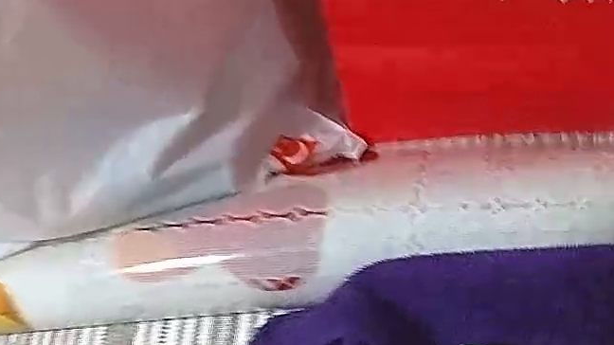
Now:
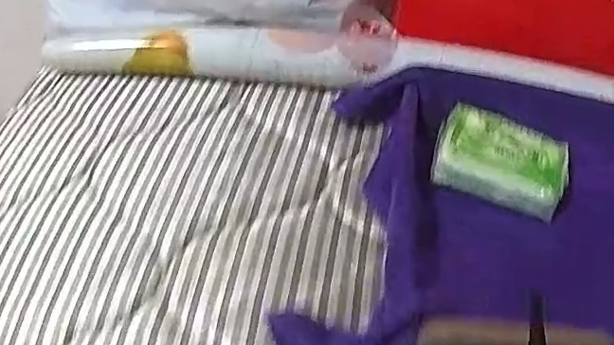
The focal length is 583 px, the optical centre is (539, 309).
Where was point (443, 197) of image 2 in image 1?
out of view
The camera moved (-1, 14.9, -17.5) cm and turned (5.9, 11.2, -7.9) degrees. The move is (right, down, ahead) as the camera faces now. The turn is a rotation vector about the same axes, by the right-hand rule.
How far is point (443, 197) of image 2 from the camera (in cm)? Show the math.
Match in image 1: out of view, so can't triangulate
Depth ≈ 32.2 cm
